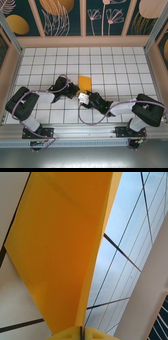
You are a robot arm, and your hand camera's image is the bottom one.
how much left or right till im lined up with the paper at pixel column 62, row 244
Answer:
Close to 1.1 cm to the left.
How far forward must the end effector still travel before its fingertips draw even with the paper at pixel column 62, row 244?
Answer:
Approximately 2.8 cm.
